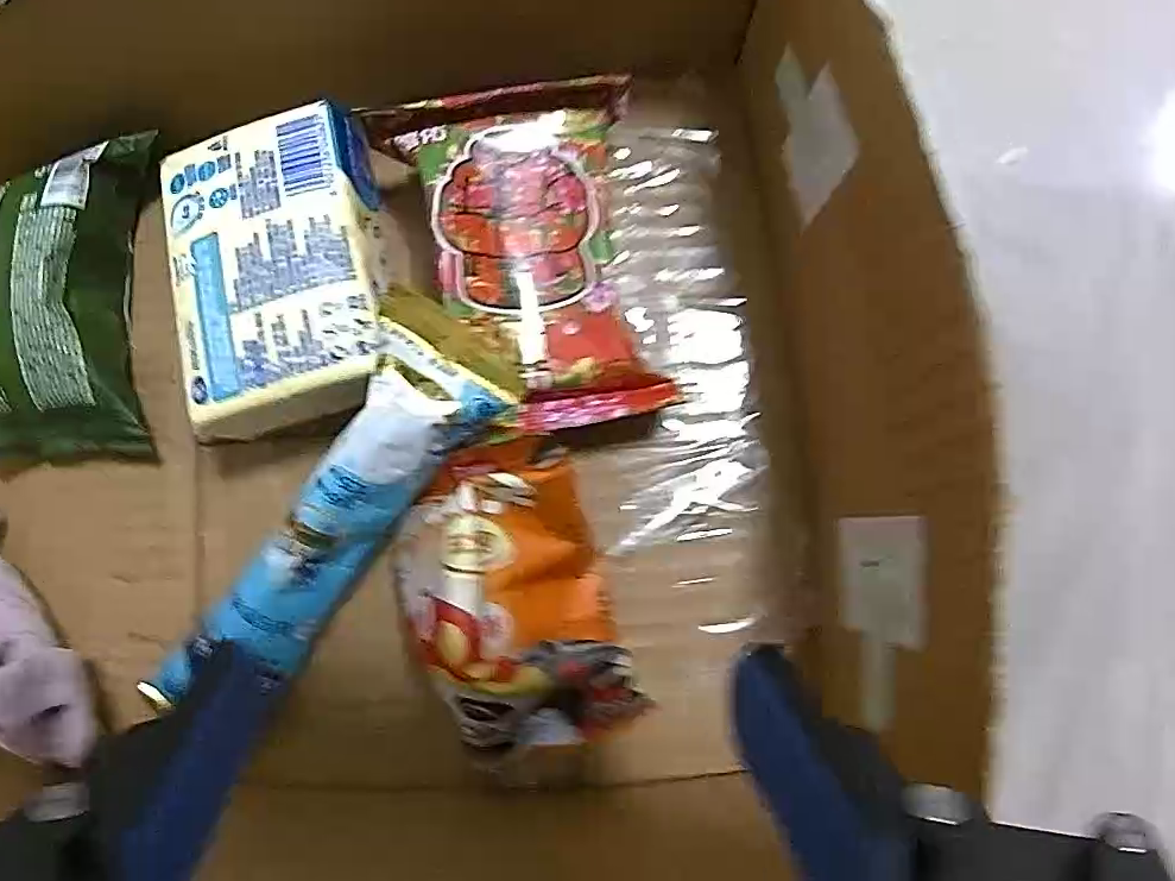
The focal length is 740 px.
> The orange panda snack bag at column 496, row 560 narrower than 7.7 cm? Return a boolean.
True
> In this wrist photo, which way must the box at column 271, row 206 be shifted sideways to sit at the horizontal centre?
Right.
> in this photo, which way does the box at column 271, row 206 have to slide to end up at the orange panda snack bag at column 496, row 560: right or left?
Right.
